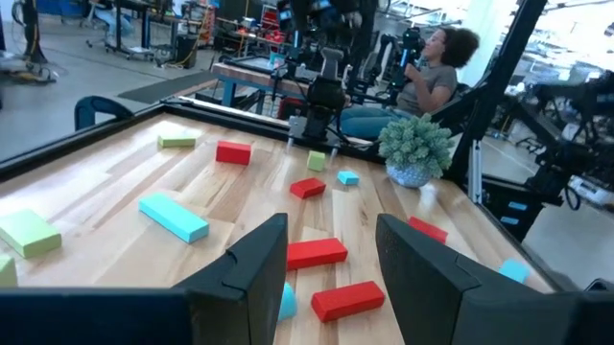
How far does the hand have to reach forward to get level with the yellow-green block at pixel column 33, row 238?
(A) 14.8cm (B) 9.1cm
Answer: (A) 14.8cm
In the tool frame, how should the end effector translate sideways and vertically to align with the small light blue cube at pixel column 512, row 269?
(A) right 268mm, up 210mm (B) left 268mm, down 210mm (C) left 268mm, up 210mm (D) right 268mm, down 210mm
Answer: (D) right 268mm, down 210mm
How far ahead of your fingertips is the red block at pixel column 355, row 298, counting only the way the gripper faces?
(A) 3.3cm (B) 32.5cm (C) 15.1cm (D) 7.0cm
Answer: (C) 15.1cm
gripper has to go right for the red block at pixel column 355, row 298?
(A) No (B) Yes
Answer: (B) Yes
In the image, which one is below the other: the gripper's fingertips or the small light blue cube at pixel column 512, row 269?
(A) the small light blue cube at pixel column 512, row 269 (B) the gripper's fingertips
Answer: (A) the small light blue cube at pixel column 512, row 269
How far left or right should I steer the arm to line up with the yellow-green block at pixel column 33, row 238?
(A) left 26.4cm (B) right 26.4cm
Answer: (A) left 26.4cm
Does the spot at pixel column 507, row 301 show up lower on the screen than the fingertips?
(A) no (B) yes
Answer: (B) yes
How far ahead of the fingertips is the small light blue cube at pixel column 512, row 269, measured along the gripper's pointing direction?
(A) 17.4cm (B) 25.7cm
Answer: (B) 25.7cm
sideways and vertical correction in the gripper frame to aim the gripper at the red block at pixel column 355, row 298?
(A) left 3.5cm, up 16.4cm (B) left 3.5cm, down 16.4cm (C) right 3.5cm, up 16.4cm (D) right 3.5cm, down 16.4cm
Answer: (D) right 3.5cm, down 16.4cm
